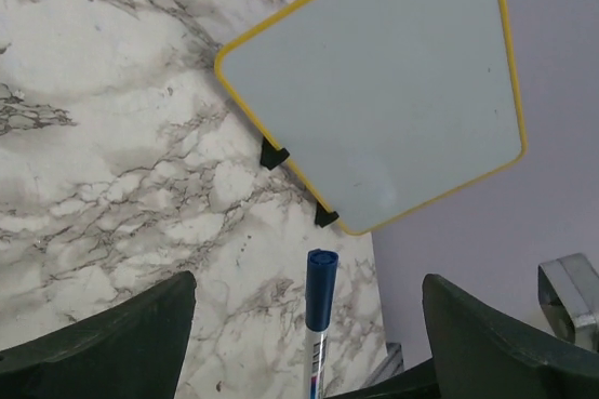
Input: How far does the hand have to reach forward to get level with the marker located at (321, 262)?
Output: 11 mm.
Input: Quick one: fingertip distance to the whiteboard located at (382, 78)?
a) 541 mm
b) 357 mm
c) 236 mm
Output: b
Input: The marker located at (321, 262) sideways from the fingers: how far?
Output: Right 5 mm.
